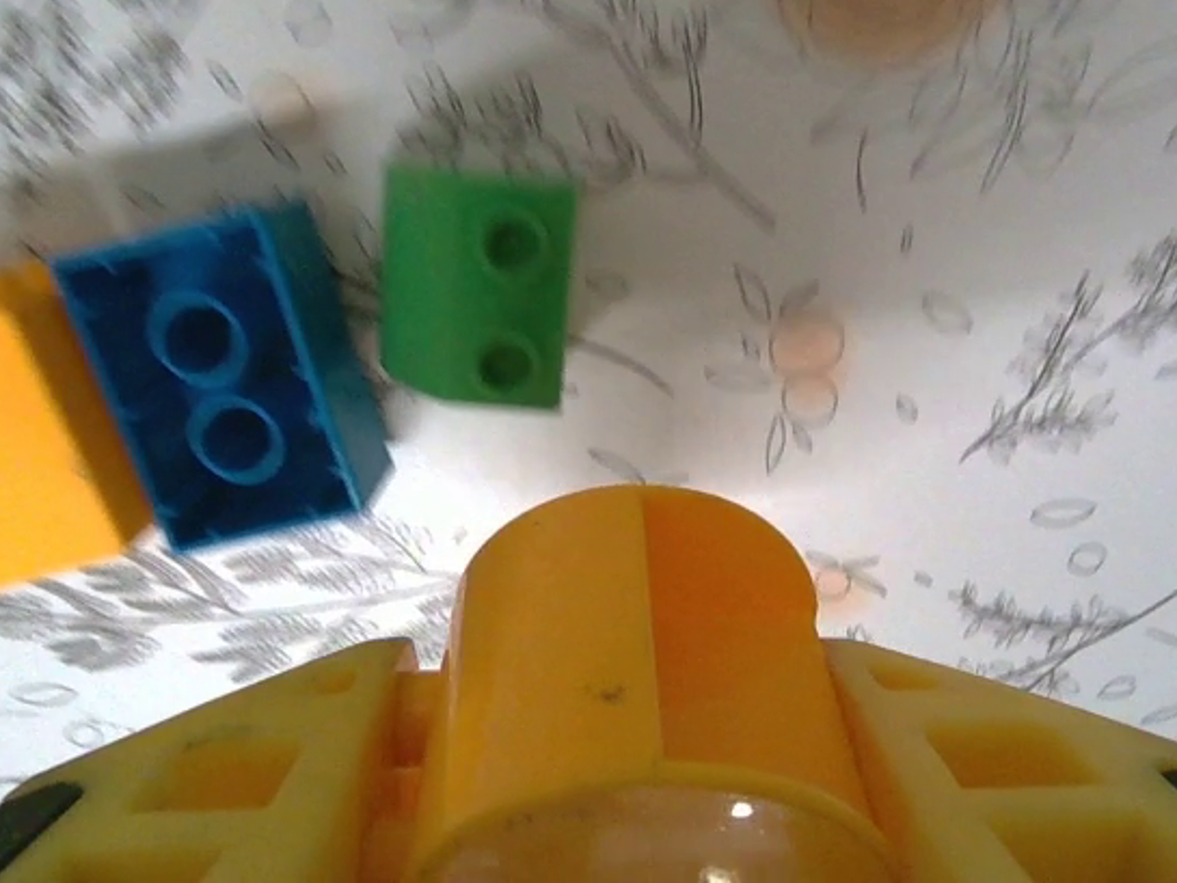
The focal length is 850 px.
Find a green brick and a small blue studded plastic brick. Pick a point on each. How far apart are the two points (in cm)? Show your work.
Green brick: pixel (476, 245), depth ≈ 10.8 cm
Small blue studded plastic brick: pixel (210, 322), depth ≈ 12.5 cm
Gap in the image plane ≈ 4.4 cm
Depth gap = 12.5 - 10.8 = 1.7 cm
Distance = sqrt(gap in the image plane^2 + depth gap^2) = sqrt(4.4^2 + 1.7^2) = 4.7 cm
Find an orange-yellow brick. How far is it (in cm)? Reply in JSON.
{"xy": [24, 482], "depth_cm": 11.6}
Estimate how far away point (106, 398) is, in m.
0.121
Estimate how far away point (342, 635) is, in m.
0.159
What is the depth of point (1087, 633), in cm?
16.1
